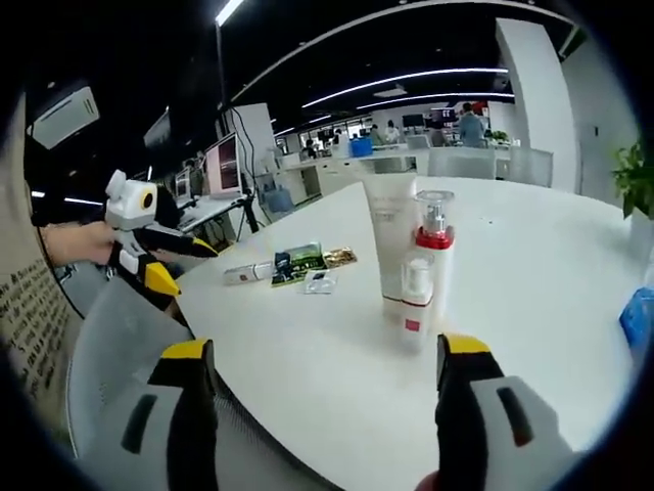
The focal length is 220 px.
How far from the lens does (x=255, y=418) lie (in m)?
0.168

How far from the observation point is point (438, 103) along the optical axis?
159.91 inches

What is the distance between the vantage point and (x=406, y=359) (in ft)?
0.682

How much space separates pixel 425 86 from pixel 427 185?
17.750 ft

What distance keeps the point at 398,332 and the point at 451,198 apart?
0.569 feet

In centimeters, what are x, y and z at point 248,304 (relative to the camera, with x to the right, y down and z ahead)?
(-14.1, 11.0, 37.1)

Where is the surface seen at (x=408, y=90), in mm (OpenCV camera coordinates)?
(2178, -4053, 4265)

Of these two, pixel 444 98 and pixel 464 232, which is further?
pixel 444 98

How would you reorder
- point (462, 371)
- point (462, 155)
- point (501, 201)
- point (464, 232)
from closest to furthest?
point (462, 371) → point (464, 232) → point (501, 201) → point (462, 155)

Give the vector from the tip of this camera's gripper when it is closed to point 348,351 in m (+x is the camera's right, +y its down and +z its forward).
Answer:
(0.018, 0.075, 0.113)

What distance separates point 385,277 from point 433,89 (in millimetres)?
6082

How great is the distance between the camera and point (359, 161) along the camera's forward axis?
8.644 ft

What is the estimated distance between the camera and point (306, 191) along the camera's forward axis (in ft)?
13.150

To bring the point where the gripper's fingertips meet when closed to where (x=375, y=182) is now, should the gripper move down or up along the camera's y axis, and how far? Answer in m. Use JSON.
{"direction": "up", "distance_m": 0.121}

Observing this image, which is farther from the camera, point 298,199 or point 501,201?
point 298,199

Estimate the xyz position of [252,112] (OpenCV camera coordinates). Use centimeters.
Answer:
(-163.3, -300.2, 399.2)

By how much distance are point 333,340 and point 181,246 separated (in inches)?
9.91

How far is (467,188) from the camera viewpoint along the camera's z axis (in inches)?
28.04

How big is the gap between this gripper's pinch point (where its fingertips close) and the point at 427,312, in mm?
102

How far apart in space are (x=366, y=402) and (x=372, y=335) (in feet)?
0.314

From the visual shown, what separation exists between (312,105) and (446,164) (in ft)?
16.534

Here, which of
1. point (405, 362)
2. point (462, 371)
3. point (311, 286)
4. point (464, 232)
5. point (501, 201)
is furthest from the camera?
point (501, 201)

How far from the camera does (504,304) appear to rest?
220 mm

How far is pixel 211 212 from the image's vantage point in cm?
63.5

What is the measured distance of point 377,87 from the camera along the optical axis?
14.245 feet

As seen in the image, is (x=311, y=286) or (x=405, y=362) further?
(x=311, y=286)

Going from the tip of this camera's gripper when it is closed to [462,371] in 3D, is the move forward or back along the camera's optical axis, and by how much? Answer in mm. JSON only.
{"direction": "back", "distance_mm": 66}
